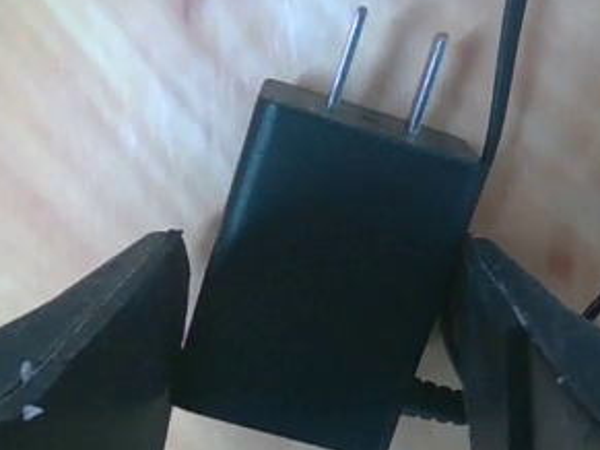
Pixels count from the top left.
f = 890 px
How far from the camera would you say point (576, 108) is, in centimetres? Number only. 14.2
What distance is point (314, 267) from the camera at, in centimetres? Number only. 13.7
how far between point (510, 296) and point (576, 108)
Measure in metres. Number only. 0.044
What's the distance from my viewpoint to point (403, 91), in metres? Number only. 0.148
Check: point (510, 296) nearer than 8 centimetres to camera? No
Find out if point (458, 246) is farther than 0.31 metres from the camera No
